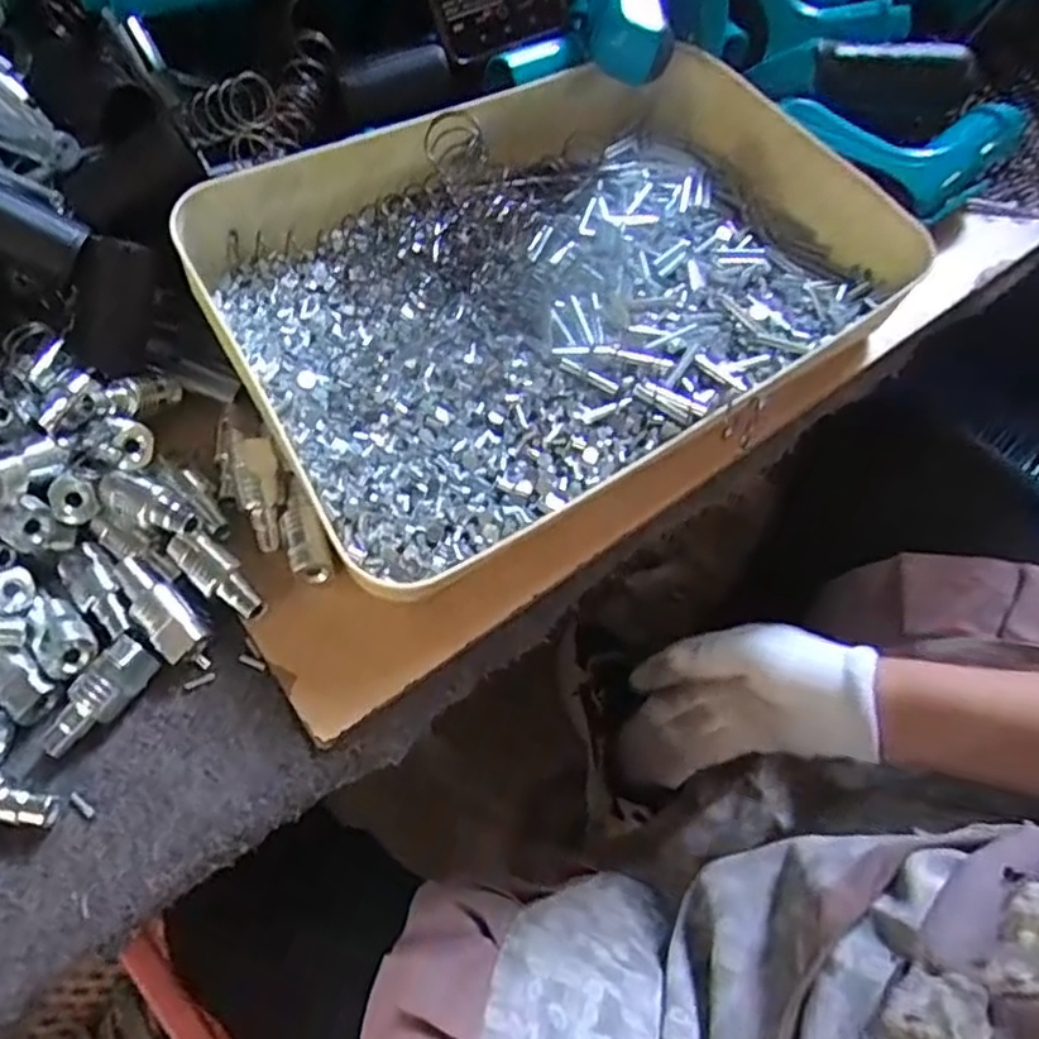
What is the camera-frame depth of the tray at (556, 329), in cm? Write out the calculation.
Edges: (319, 527), (913, 217)
Physical size across the line of sight: about 34.1 cm
Size in pixels = sqrt((913 - 319)^2 + (527 - 217)^2) = 670 px
Focal length: about 780 px
Depth = focal length * physical size / size in pixels = 780 * 34.1 / 670 = 39.7 cm
